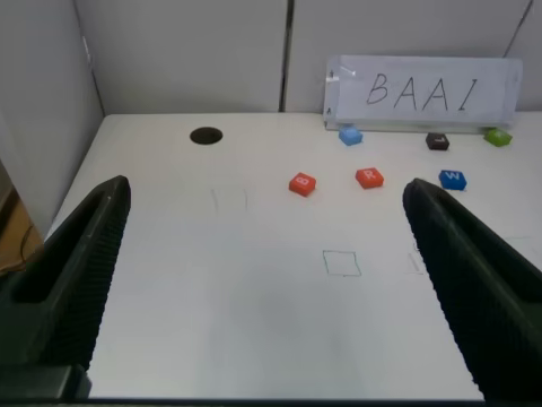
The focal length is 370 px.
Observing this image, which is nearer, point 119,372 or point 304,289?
point 119,372

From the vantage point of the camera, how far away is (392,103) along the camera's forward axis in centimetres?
68.4

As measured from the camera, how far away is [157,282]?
416 mm

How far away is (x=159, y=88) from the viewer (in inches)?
26.62

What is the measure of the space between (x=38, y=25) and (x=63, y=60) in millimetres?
80

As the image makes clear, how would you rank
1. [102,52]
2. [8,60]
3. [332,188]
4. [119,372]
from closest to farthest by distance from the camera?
[119,372], [8,60], [332,188], [102,52]

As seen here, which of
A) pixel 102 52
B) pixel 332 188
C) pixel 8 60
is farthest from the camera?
pixel 102 52

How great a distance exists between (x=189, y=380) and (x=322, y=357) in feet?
0.433

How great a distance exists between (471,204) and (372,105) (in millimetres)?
242

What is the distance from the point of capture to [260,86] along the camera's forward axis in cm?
68.7

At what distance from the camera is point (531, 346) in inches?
2.92

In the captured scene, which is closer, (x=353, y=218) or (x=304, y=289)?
(x=304, y=289)

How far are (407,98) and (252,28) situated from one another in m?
0.305

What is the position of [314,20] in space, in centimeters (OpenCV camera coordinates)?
(7.2, -30.8, 62.1)

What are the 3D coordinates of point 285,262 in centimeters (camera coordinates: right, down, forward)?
(1.6, 7.3, 45.2)

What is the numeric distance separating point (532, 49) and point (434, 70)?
7.61 inches

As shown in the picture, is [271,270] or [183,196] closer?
[271,270]

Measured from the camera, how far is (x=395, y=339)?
38.9 centimetres

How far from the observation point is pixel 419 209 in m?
0.119

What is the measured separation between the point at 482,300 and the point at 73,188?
55.8cm

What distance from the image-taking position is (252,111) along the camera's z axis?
0.720 meters

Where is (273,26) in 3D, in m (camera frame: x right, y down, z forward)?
(0.004, -0.300, 0.619)

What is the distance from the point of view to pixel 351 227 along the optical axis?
1.655 feet
